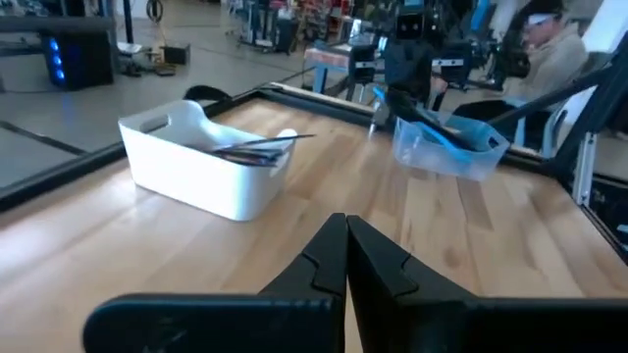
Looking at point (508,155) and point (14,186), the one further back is point (508,155).
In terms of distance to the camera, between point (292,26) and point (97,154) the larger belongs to point (292,26).
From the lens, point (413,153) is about 57.0 centimetres away.
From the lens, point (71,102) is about 267.5 centimetres away.
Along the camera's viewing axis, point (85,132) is 227.3 centimetres out.
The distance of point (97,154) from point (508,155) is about 77.7 centimetres.
